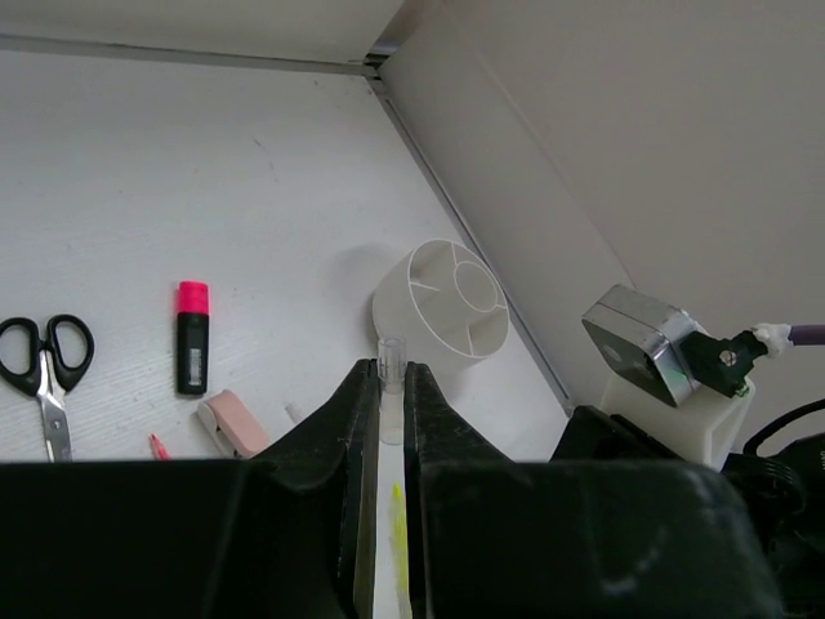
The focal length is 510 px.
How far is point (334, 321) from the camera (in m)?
0.566
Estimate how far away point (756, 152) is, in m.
0.595
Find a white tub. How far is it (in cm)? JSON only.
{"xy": [413, 310], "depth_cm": 52.2}
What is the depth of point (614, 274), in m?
0.735
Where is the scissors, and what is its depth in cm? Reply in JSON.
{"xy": [44, 368], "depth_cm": 37.5}
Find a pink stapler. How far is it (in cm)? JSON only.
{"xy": [235, 424], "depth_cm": 41.4}
